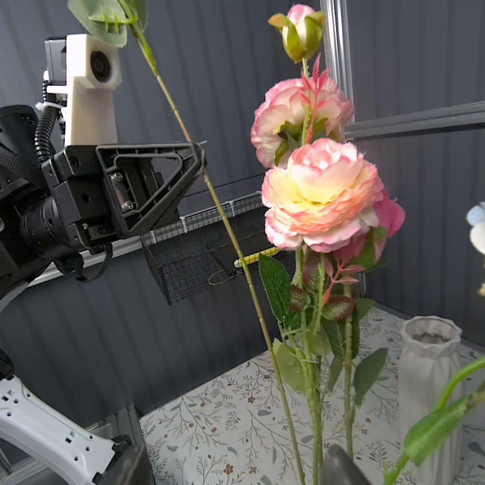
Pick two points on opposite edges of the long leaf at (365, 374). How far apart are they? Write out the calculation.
Physical size ≈ 3.7 cm
Edge pixels: (355, 391), (382, 348)
Size in the image = sqrt((382 - 355)^2 + (391 - 348)^2) = 51 px
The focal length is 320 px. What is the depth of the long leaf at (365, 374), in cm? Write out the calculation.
Distance from the camera = focal length * physical size / size in the image = 320 * 3.7 / 51 = 23.2 cm
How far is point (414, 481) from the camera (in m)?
0.50
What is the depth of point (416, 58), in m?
0.66
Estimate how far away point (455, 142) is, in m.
0.65
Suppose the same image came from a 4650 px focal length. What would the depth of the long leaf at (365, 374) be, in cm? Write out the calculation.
Distance from the camera = focal length * physical size / size in the image = 4650 * 3.7 / 51 = 337.4 cm
